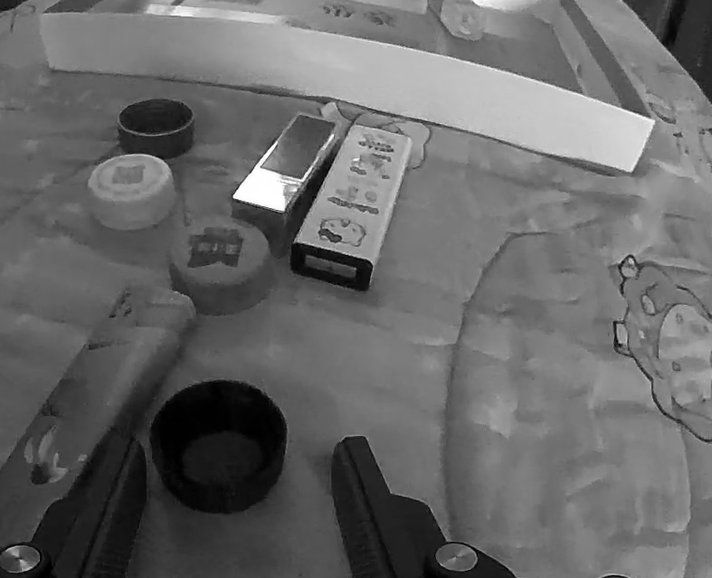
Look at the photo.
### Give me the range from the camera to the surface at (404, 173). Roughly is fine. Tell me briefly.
196 millimeters from the camera.

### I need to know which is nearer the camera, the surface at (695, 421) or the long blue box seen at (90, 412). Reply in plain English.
The long blue box seen at (90, 412), by the look of it.

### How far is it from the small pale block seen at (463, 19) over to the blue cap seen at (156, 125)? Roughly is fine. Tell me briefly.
Just about 200 millimeters.

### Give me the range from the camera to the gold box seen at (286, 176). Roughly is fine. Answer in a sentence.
It's 175 millimeters away.

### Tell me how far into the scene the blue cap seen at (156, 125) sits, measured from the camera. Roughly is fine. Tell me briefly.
About 203 millimeters.

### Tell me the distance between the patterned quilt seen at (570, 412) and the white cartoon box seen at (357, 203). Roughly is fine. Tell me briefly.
91 millimeters

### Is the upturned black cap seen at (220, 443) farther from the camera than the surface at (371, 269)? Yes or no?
No.

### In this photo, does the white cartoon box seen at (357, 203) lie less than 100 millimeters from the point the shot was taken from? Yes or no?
No.

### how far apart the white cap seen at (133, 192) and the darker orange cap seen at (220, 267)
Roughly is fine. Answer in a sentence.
They're about 45 millimeters apart.

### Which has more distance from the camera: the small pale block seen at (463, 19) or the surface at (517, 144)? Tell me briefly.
The small pale block seen at (463, 19).

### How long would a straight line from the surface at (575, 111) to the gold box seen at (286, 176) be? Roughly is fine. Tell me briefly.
Estimated: 135 millimeters.

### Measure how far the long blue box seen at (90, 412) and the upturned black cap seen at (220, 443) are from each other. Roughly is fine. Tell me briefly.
Roughly 31 millimeters in a straight line.

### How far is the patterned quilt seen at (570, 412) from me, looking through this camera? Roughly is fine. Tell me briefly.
Roughly 146 millimeters.

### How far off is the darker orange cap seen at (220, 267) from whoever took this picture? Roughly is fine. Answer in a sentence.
The camera is 149 millimeters from the darker orange cap seen at (220, 267).

